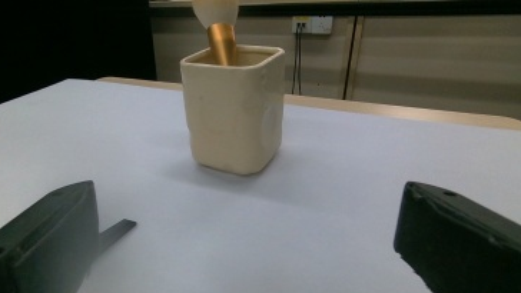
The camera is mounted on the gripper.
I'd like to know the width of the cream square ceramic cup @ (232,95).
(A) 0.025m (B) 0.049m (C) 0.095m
(C) 0.095m
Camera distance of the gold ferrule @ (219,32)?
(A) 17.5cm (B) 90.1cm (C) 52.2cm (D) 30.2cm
(D) 30.2cm
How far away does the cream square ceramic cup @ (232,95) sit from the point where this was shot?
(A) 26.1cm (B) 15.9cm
(A) 26.1cm
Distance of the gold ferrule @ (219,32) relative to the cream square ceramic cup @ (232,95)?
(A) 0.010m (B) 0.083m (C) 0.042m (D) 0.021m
(B) 0.083m
